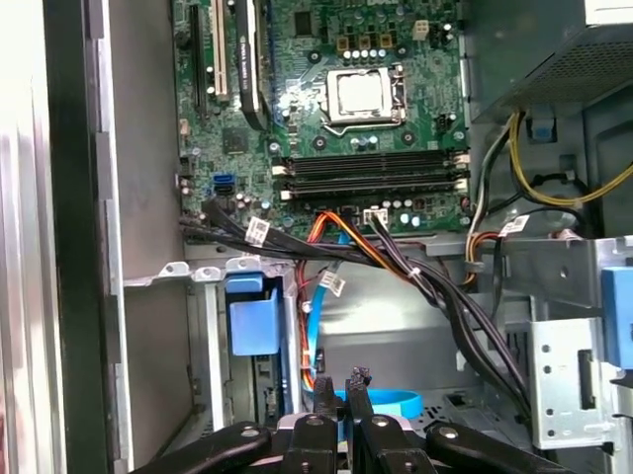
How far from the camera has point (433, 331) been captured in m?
0.346

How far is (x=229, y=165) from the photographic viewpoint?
0.330 m

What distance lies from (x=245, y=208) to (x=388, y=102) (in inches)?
5.87

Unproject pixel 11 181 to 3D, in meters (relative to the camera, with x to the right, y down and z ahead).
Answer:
(-0.276, -0.055, 0.350)

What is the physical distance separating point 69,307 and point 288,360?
0.343ft

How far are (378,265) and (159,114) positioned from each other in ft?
0.653

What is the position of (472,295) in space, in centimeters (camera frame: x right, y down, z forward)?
(11.6, 4.1, 29.1)

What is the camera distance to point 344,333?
13.60 inches

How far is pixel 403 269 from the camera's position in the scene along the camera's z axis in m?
0.274

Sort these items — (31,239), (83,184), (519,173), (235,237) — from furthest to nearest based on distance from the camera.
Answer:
(31,239) → (519,173) → (235,237) → (83,184)

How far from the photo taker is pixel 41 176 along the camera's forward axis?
0.351 m

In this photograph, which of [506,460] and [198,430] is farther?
[198,430]

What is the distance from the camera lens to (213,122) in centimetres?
33.1

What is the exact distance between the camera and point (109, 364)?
178 millimetres

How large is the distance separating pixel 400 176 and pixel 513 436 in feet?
0.686

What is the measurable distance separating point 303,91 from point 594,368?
279 millimetres

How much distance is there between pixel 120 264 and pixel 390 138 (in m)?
0.235

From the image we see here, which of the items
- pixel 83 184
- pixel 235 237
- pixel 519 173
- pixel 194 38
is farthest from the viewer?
pixel 194 38

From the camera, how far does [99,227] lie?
0.177 meters

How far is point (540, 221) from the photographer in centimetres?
27.1

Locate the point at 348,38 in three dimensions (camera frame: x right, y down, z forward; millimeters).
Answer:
(27, -174, 332)

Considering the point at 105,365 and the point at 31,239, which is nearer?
the point at 105,365
